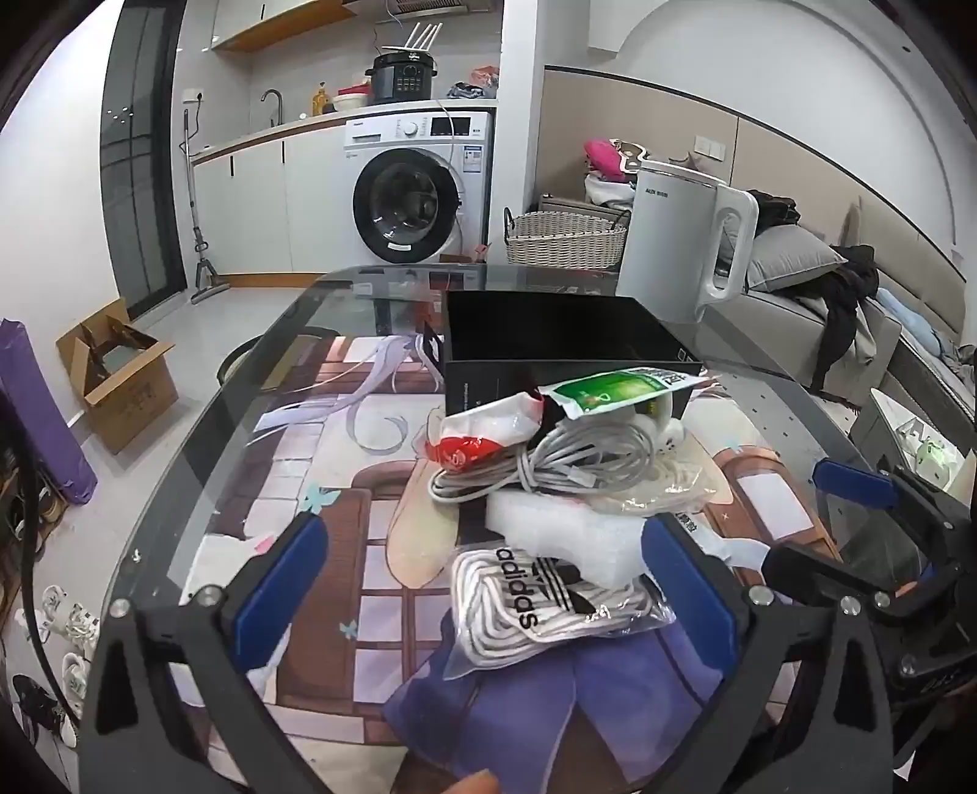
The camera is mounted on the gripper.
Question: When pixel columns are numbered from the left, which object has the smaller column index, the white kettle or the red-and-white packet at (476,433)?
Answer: the red-and-white packet

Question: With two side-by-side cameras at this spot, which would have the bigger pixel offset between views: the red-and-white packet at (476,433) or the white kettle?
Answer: the red-and-white packet

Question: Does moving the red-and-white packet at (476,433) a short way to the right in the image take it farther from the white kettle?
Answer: no

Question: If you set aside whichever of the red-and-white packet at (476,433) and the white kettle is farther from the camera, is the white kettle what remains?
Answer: no

